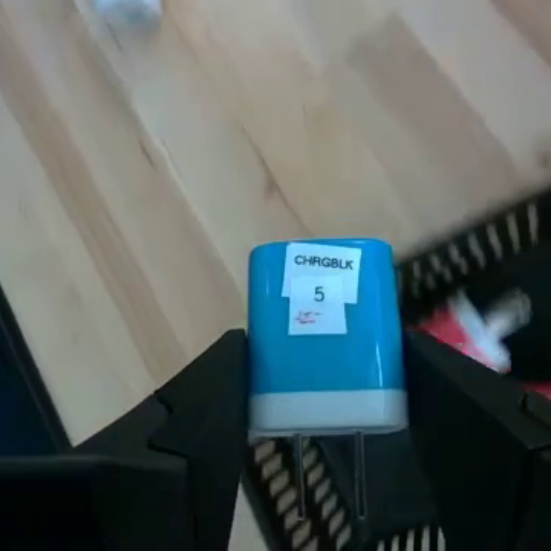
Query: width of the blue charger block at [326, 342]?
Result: Approximately 31 millimetres.
